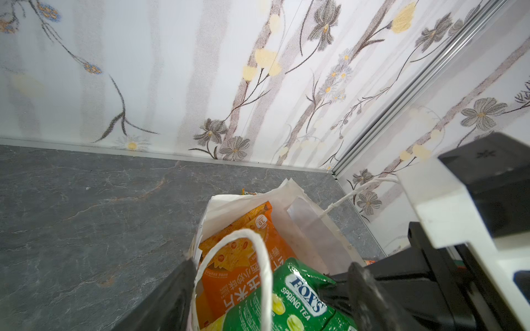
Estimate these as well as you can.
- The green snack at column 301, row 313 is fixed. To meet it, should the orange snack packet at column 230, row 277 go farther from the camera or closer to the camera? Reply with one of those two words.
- closer
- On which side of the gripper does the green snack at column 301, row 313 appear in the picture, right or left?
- right
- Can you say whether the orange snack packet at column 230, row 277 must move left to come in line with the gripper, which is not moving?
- nope
